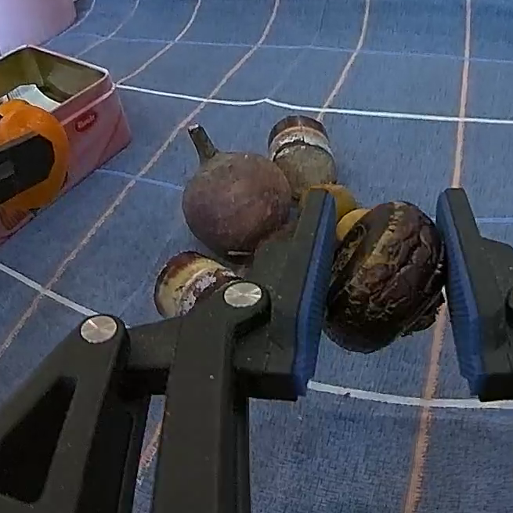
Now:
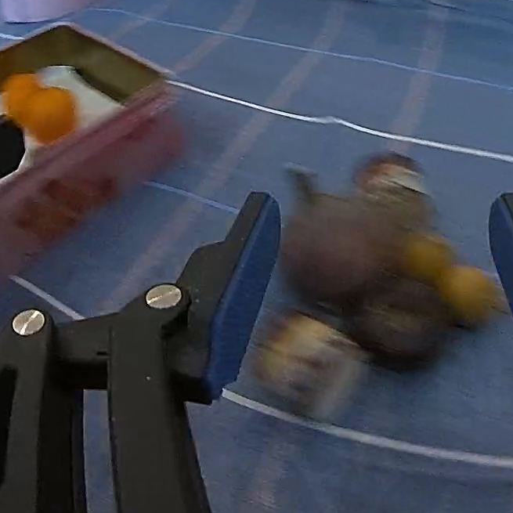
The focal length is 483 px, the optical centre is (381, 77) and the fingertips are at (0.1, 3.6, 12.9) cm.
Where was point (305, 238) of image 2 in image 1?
[200, 189]
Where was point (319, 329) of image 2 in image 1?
[210, 265]
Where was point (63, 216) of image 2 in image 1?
[29, 204]
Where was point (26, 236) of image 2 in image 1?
out of view
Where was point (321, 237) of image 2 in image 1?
[215, 187]
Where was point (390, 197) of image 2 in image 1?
[290, 153]
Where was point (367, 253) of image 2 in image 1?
[259, 199]
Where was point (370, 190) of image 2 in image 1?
[277, 151]
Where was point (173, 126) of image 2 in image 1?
[115, 118]
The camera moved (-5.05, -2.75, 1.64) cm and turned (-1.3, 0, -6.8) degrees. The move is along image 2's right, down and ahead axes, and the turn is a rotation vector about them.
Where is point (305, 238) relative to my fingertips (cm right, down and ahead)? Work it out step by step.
In image 1: (200, 189)
Lens distortion: too large to triangulate
Estimated depth ≈ 17.3 cm
Right of the camera ≈ -2.9 cm
Down from the camera ≈ 6.0 cm
From the fingertips = (right, down, depth) - fingertips = (-2.9, 6.0, 17.3) - (0.1, 3.6, 12.9) = (-3.0, 2.4, 4.4) cm
Between the fingers? no
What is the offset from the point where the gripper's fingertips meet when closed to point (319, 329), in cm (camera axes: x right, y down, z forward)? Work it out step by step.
In image 1: (210, 265)
Lens distortion: too large to triangulate
Estimated depth ≈ 14.9 cm
Right of the camera ≈ -2.1 cm
Down from the camera ≈ 8.7 cm
From the fingertips = (right, down, depth) - fingertips = (-2.1, 8.7, 14.9) - (0.1, 3.6, 12.9) = (-2.2, 5.1, 2.0) cm
Between the fingers? no
